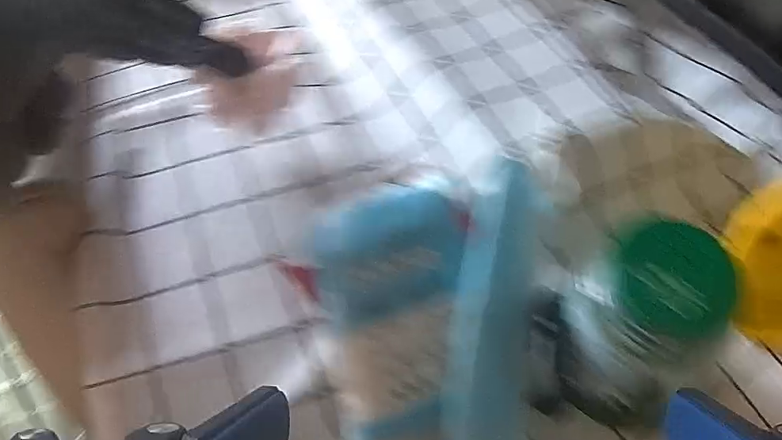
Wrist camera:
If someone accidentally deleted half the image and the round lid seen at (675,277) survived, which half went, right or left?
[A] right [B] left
[B] left
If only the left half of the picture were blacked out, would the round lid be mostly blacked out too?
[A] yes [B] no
[B] no
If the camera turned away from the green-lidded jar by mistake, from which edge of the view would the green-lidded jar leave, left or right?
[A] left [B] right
[B] right
